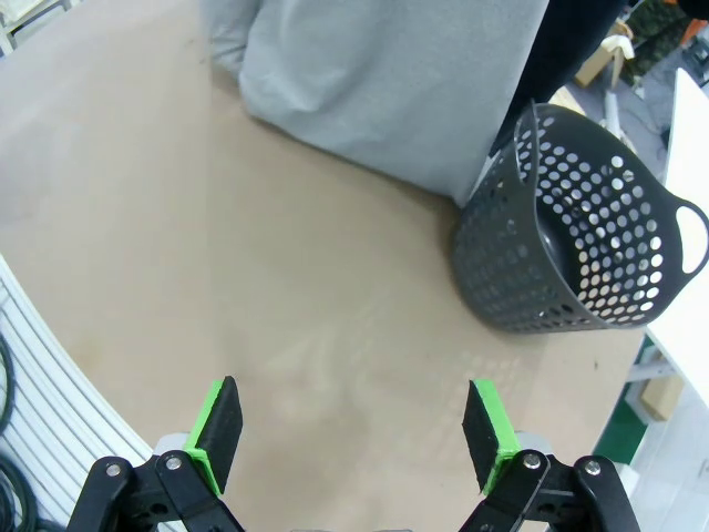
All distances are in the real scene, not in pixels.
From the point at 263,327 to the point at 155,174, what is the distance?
9.56 inches

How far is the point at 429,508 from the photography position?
415 mm

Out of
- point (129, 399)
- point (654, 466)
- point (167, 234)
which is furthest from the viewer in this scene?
point (654, 466)

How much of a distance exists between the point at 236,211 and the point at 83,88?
1.148 ft

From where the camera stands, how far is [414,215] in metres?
0.517

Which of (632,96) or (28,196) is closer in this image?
(28,196)

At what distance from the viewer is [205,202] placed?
1.516 feet

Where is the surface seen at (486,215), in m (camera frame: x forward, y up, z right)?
(0.378, 0.059, 0.129)

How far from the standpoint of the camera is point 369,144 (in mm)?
477

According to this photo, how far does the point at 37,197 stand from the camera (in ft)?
1.354

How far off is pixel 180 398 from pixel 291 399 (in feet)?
0.408

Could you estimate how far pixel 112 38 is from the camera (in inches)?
19.89

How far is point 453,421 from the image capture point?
0.451m

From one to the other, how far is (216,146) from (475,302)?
385 millimetres

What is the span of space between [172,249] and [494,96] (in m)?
0.394

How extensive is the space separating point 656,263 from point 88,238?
2.273ft

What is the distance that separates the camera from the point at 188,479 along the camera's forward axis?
8.3 centimetres

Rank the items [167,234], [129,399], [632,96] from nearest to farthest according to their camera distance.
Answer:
[129,399]
[167,234]
[632,96]

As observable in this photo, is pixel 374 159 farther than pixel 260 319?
Yes

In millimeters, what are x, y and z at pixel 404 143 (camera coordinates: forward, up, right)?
(458, 157, 59)

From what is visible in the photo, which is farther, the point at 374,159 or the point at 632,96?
the point at 632,96

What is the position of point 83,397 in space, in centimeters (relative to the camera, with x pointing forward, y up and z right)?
(36.7, -13.9, -31.0)

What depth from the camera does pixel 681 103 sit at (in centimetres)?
90.2
